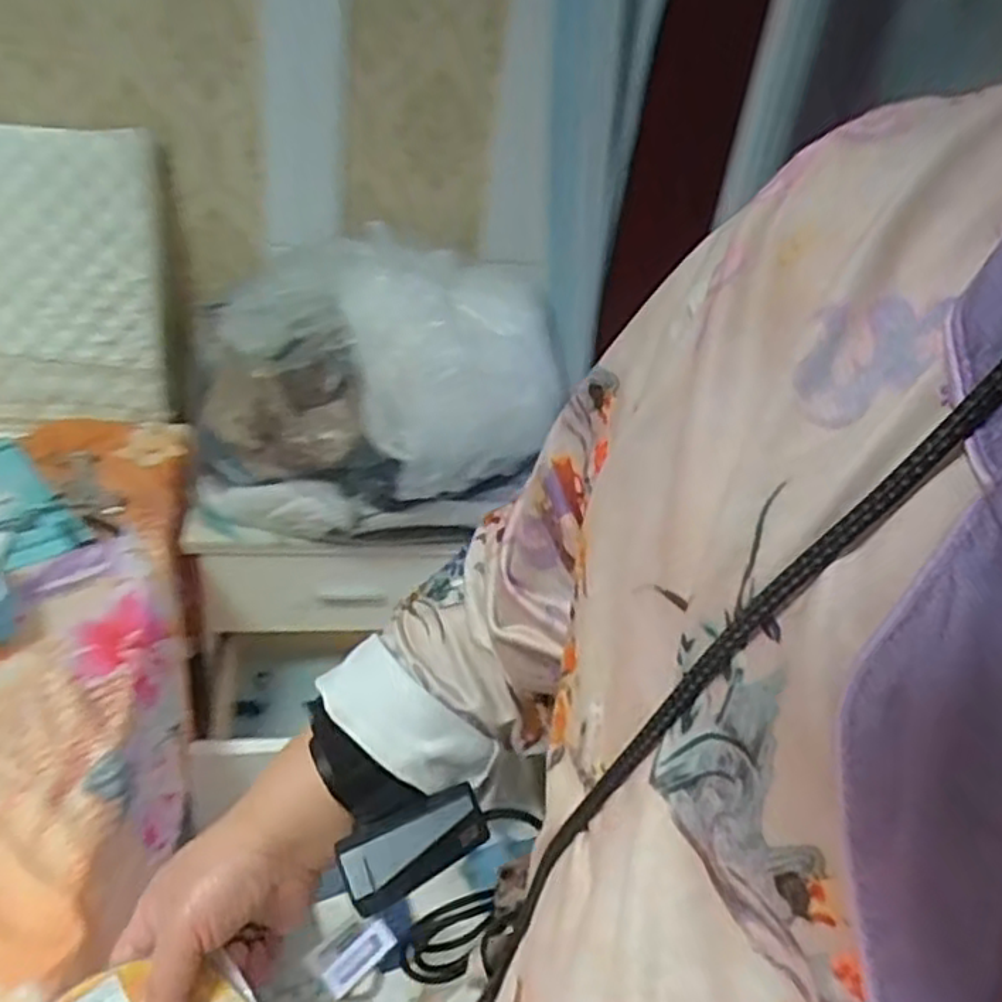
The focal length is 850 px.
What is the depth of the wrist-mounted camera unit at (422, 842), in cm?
39.9
